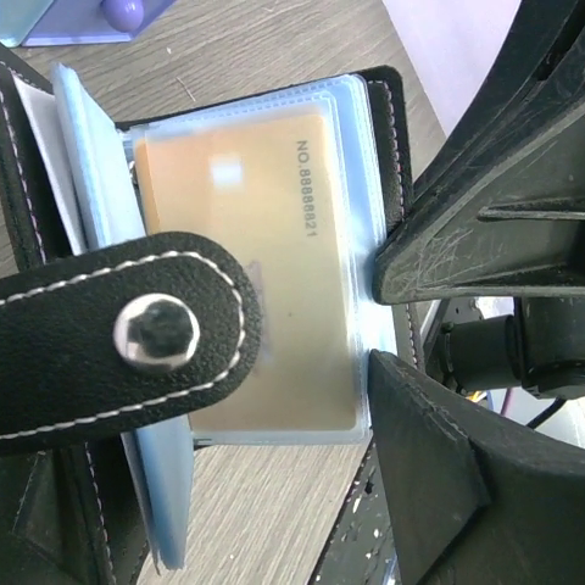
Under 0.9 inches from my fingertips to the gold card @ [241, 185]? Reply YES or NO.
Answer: NO.
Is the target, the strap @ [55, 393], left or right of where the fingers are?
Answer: Left.
